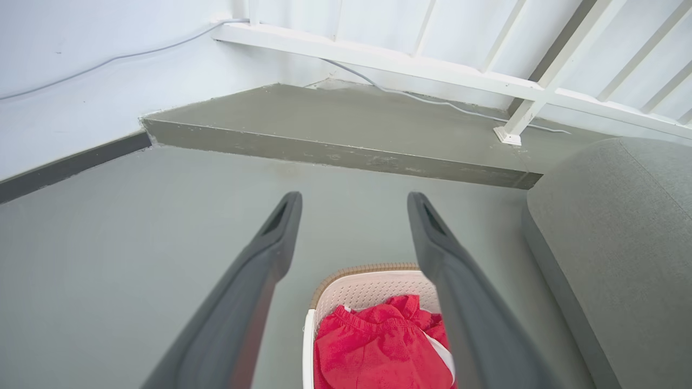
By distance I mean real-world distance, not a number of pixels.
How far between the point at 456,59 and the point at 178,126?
83.0cm

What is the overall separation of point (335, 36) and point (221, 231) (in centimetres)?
48.5

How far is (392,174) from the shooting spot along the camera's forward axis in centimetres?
70.9

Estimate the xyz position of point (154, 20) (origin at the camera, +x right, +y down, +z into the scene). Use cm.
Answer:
(-34.5, -30.0, 45.8)

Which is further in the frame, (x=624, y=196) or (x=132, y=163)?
(x=132, y=163)

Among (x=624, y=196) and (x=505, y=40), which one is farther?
(x=505, y=40)

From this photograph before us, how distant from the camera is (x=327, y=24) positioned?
2.417 feet

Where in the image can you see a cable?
[430, 102]

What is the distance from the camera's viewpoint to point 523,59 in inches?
32.79

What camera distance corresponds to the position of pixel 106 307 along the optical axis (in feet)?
1.287

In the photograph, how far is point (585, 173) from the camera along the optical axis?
0.469 m

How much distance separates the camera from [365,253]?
544 mm

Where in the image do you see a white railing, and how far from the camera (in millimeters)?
(519,92), 676 millimeters

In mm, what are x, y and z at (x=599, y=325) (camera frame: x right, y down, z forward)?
(421, 231, 409)

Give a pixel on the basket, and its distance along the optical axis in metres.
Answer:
(367, 284), 0.414 metres

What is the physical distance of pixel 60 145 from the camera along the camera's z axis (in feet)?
1.562

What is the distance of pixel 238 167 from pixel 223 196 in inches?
3.49

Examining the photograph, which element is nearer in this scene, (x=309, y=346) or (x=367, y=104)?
(x=309, y=346)

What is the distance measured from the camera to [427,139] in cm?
72.5

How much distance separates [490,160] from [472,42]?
39.4 centimetres
